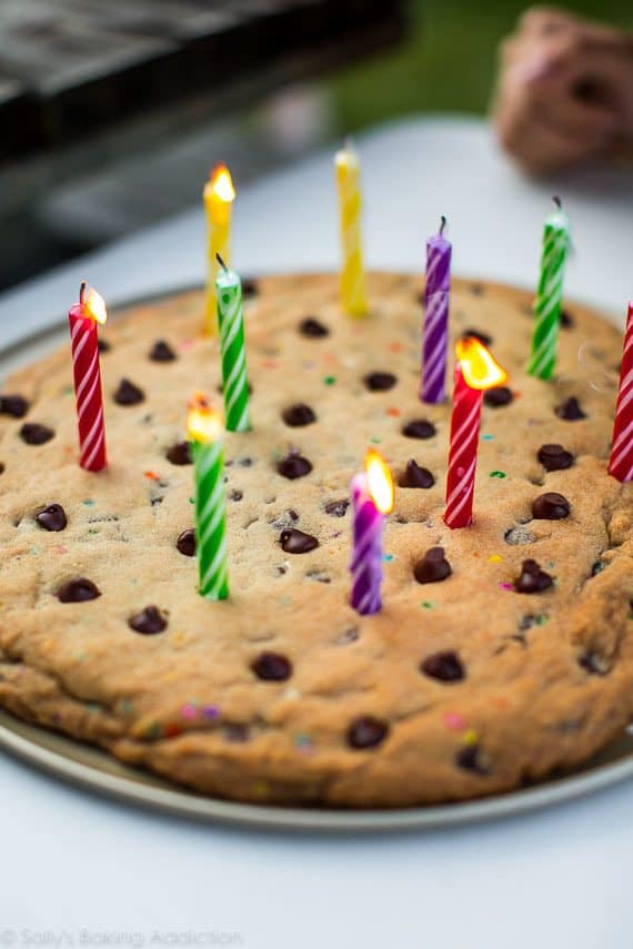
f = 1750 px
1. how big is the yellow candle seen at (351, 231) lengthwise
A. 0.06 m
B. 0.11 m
A
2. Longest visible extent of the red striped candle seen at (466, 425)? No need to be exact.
0.05 m
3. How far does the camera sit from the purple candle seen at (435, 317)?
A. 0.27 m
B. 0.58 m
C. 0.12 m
B
